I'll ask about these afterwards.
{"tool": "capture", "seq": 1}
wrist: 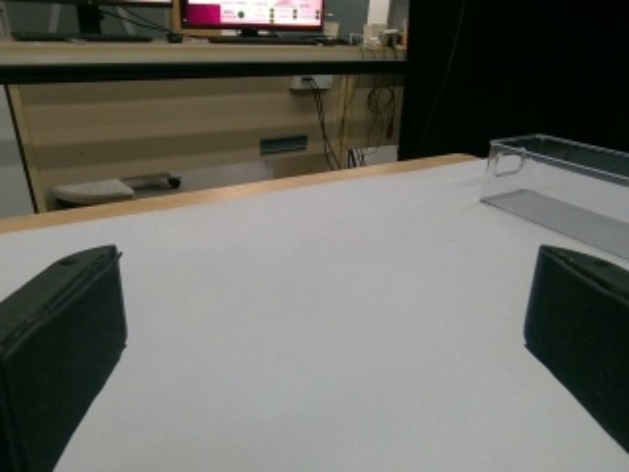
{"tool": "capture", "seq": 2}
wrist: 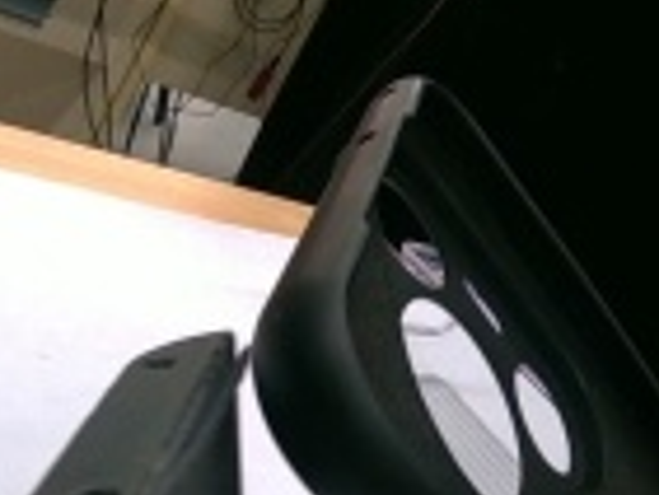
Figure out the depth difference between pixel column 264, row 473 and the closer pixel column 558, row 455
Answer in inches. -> 9.1 inches
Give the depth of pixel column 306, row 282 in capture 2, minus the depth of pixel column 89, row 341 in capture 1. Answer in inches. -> 1.1 inches
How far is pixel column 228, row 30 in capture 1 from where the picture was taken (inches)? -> 69.2 inches
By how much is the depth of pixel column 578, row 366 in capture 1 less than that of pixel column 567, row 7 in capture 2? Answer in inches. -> 58.5 inches
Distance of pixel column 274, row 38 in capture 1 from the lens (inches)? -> 69.3 inches
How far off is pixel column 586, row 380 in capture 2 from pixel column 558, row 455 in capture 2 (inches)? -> 0.8 inches
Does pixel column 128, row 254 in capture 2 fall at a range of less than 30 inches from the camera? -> yes
